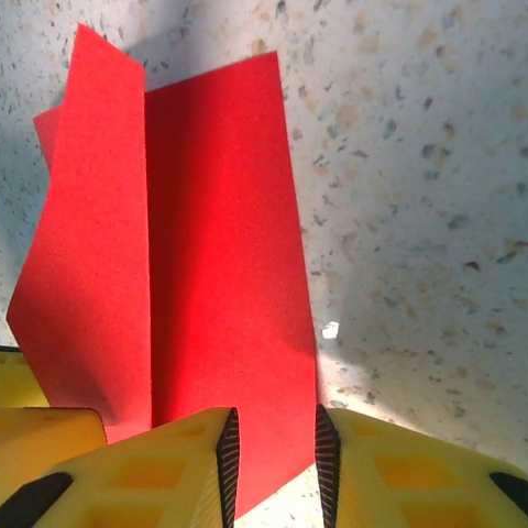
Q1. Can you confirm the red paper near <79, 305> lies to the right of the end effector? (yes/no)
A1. No

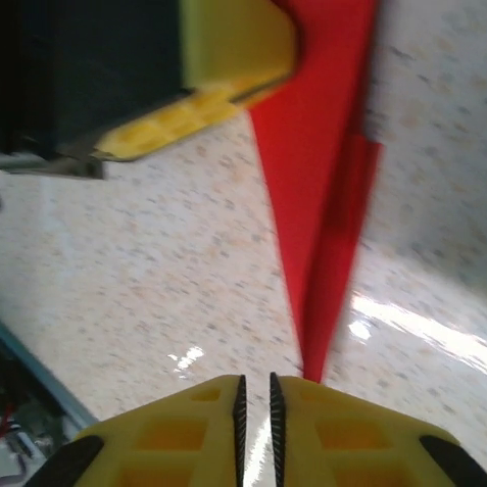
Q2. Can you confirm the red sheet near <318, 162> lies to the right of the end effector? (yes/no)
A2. Yes

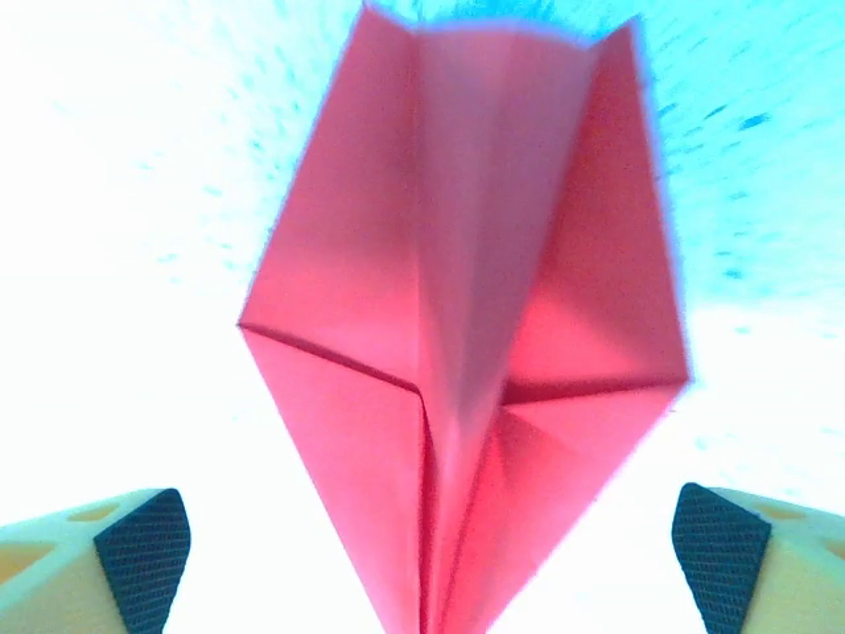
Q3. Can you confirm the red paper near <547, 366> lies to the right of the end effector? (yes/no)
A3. Yes

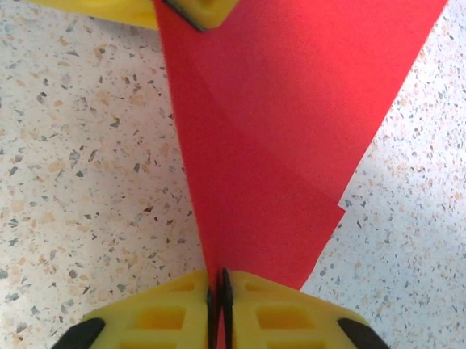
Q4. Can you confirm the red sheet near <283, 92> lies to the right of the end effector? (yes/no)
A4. Yes

